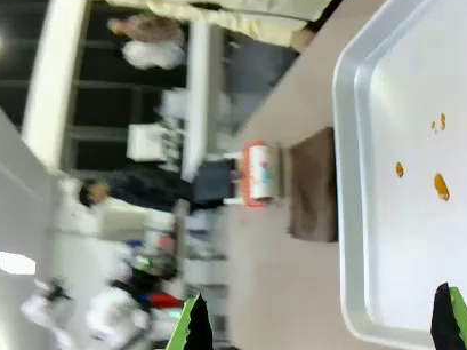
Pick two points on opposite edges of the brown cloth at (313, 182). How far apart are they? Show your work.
True span: about 16.0 cm
Edges: (313, 135), (313, 240)
Span in pixels = 240 - 135 = 105 px
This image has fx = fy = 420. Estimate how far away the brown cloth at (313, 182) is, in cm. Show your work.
Distance from the camera = focal length * true span / span in pixels = 420 * 16.0 / 105 = 64.0 cm
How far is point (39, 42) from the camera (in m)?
5.339
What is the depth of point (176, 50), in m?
4.645
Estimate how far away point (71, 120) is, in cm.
573.1
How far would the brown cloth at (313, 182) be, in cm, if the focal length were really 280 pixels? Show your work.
Distance from the camera = focal length * true span / span in pixels = 280 * 16.0 / 105 = 42.7 cm
